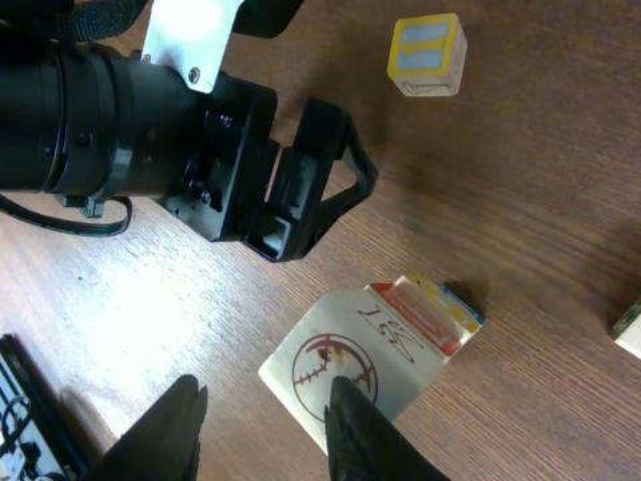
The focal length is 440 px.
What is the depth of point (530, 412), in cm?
20.5
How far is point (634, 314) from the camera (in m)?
0.167
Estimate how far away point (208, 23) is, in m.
0.175
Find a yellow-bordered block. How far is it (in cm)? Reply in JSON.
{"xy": [429, 39], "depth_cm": 21.2}
